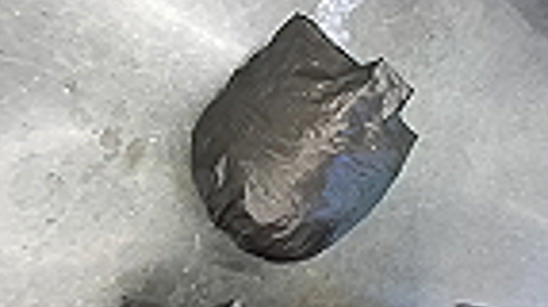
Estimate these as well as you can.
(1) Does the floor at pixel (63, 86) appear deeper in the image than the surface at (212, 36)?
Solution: No
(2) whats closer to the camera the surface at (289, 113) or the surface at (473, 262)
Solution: The surface at (289, 113)
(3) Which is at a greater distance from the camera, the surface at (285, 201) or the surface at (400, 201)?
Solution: The surface at (400, 201)
